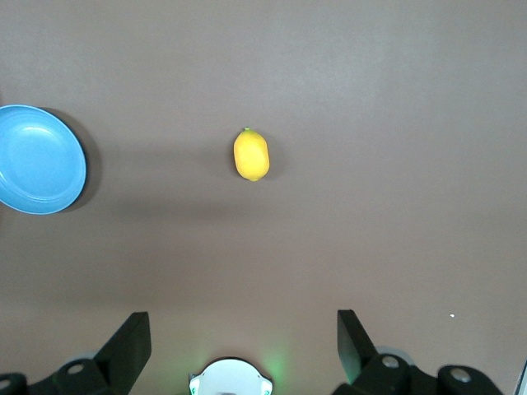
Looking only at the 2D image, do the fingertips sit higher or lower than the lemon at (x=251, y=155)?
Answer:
The fingertips are lower in the 2D image.
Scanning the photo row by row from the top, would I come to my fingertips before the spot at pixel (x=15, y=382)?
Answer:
Yes.
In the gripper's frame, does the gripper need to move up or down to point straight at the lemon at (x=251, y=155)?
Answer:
Move the gripper up.
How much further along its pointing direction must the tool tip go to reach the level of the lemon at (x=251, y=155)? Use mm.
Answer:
Around 381 millimeters to go.
